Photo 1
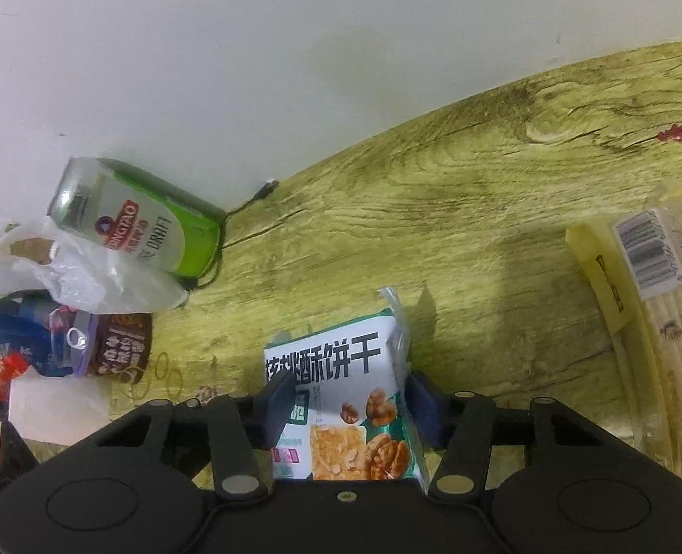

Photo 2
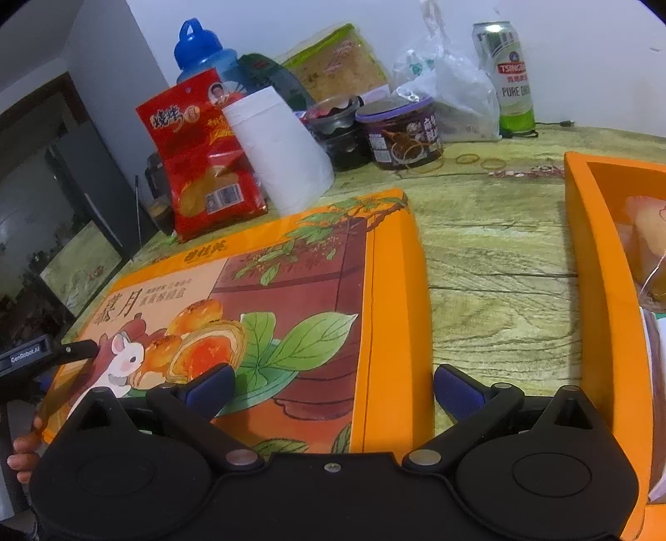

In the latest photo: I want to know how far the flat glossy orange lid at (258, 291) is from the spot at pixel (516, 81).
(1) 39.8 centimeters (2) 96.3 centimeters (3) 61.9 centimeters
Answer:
1
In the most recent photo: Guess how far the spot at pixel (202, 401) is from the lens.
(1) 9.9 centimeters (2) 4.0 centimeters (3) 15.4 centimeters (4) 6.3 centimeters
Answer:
1
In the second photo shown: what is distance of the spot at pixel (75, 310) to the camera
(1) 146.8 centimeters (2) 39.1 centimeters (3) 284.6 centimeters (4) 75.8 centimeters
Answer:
4
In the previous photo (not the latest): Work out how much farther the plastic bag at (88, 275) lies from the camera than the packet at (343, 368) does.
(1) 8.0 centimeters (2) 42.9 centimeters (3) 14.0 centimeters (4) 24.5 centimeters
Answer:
3
